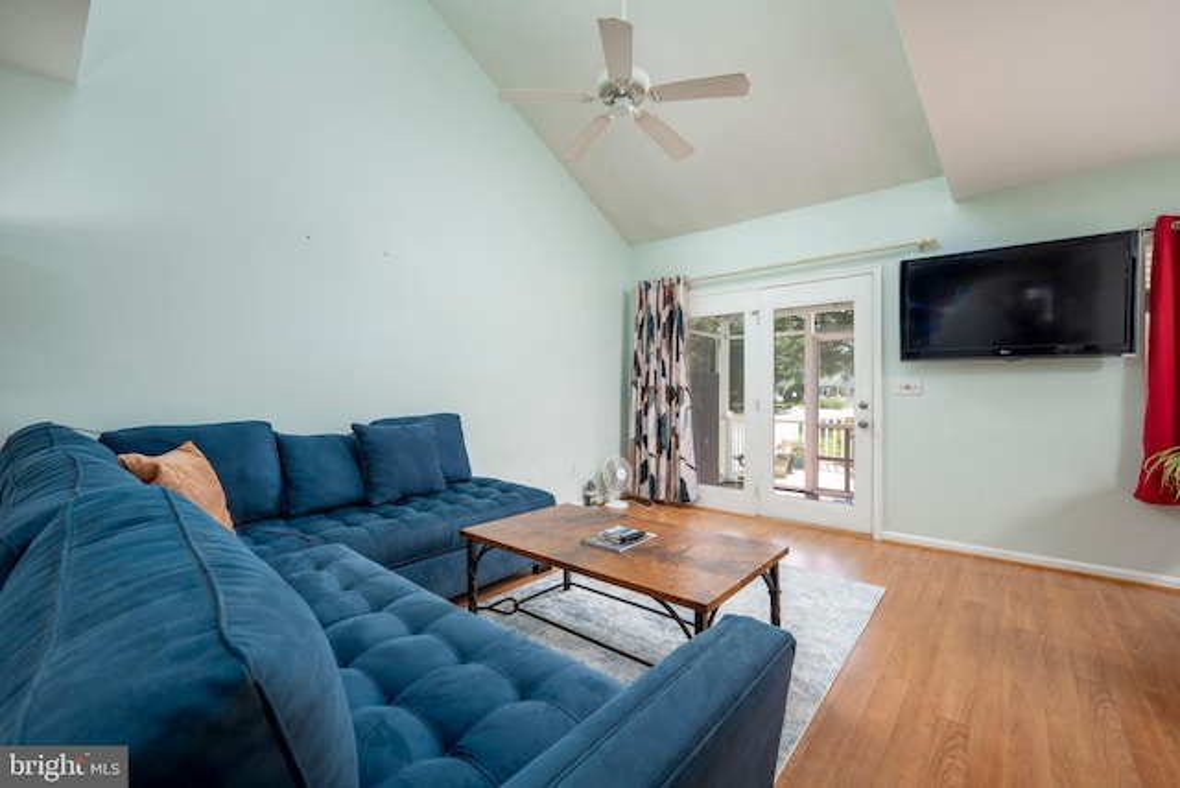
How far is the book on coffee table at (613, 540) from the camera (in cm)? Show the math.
Opposite edges: (582, 543), (653, 534)
True size ≈ 29.5 cm
Apparent size = sqrt((653 - 582)^2 + (543 - 534)^2) = 72 px
Focal length ≈ 490 px
Distance from the camera = focal length * true size / apparent size = 490 * 29.5 / 72 = 200.8 cm
